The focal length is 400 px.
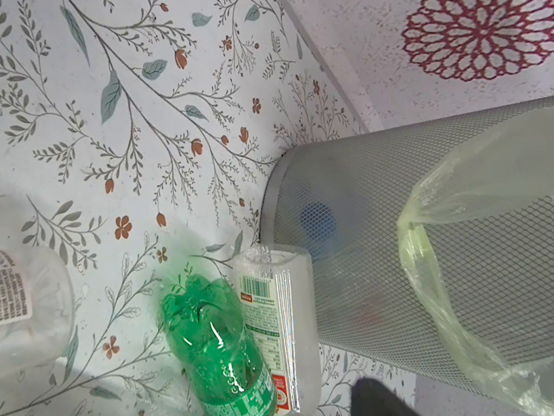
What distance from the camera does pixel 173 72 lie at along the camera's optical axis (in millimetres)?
330

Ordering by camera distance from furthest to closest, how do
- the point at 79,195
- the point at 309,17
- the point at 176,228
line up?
1. the point at 309,17
2. the point at 176,228
3. the point at 79,195

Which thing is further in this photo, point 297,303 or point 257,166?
point 257,166

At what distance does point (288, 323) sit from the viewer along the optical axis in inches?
14.23

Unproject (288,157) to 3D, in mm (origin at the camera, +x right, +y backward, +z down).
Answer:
(7, -471, -55)

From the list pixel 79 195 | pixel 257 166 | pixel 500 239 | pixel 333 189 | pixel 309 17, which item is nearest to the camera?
pixel 79 195

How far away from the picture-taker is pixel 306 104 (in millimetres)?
533

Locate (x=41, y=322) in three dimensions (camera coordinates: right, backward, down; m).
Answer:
(-0.112, -0.176, 0.052)

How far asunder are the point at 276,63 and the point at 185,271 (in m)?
0.26

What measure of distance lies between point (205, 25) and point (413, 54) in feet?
1.14

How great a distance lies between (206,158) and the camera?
0.36m

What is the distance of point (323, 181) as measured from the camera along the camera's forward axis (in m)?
0.42

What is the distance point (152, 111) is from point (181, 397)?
22.1 cm

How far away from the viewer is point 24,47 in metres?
0.22

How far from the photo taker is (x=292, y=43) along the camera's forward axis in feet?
1.66

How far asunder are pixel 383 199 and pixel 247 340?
0.533 feet

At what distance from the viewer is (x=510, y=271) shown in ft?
1.00

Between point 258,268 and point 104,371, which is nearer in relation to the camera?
point 104,371

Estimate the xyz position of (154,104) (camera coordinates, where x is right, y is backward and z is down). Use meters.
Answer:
(-0.100, -0.311, -0.079)

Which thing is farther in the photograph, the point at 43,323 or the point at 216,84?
the point at 216,84

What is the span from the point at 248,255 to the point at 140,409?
151 millimetres

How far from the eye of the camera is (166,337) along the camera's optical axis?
0.32 meters

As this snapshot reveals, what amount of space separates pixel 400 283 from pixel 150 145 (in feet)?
0.73
